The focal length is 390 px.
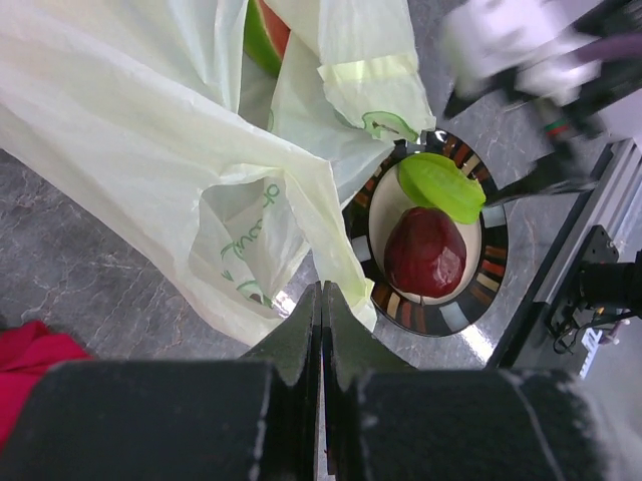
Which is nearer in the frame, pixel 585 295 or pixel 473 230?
pixel 473 230

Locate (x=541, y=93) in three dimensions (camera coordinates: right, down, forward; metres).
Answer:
(0.124, -0.086, 0.224)

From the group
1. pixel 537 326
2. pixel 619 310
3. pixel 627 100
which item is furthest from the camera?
pixel 627 100

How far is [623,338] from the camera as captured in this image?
0.606m

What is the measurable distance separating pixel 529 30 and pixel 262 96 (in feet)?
0.767

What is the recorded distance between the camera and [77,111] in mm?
184

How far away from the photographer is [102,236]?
293 mm

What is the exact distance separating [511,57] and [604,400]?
1.940ft

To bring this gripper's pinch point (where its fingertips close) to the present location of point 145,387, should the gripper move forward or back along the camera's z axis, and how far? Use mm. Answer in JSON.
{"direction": "back", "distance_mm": 116}

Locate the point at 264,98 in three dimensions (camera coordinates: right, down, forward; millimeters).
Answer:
(-57, -131, 358)

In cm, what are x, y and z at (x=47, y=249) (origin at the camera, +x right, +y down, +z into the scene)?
(-19.8, 0.5, 27.6)

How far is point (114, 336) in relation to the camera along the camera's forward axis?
29.1 cm

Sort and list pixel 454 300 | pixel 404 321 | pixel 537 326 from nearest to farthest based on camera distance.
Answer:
pixel 404 321, pixel 454 300, pixel 537 326

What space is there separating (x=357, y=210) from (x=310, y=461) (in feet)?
1.030

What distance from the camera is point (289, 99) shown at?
30.9 centimetres

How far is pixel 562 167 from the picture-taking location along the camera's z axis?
0.227 meters

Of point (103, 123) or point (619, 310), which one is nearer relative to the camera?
point (103, 123)

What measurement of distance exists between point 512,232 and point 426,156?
7.66 inches

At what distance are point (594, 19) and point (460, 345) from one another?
1.100ft

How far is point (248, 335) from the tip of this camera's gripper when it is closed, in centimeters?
6.8

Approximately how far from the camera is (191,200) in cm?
19.6

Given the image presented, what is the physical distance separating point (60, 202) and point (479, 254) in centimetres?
41.1

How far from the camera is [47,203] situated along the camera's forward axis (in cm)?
27.9

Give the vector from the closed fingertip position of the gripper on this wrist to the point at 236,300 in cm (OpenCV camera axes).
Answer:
(-4.5, 1.1, 5.3)

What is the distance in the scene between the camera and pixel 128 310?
297 millimetres

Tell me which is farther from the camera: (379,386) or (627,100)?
(627,100)

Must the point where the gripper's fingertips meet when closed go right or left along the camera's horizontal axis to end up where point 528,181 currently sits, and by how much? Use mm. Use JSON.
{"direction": "right", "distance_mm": 140}
